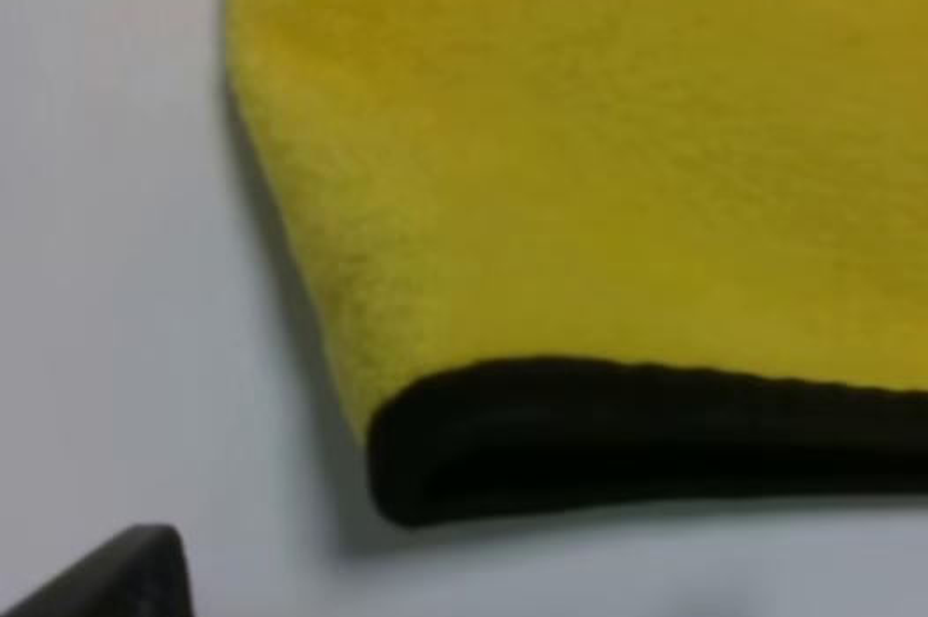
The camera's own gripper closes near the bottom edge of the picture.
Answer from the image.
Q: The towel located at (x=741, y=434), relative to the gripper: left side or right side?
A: Right
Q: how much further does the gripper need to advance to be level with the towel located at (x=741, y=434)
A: 2.7 cm
